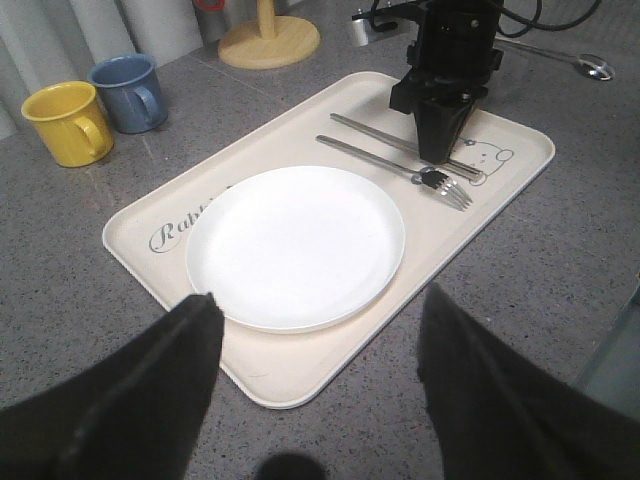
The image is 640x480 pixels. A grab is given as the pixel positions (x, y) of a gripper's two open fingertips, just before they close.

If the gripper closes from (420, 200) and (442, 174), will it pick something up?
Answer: Yes

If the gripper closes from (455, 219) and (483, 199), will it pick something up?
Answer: No

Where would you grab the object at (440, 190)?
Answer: [[426, 207], [449, 172]]

